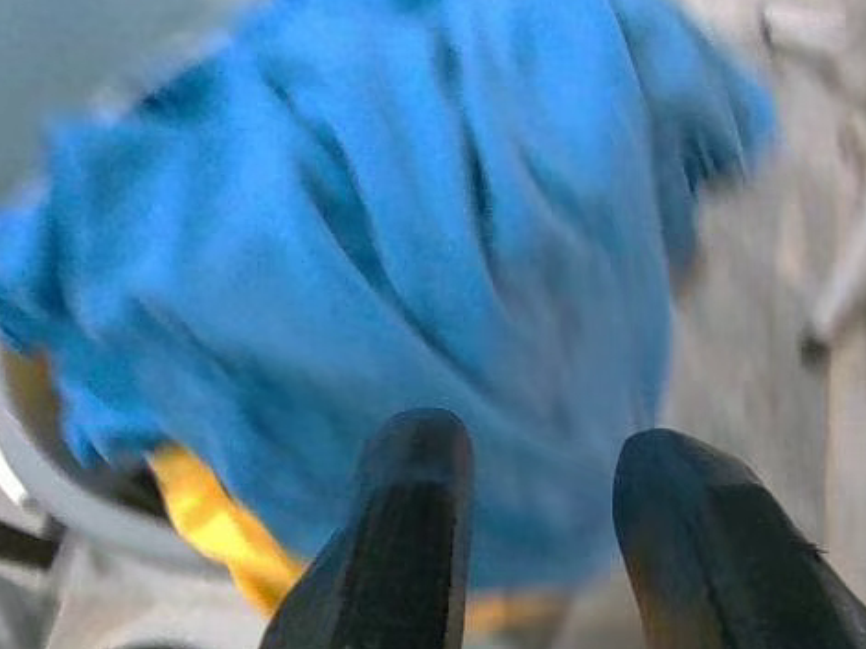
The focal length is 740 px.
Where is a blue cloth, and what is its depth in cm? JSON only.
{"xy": [416, 197], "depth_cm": 19.7}
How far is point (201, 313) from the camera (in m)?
0.192
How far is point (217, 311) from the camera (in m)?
0.192
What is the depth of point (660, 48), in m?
0.239
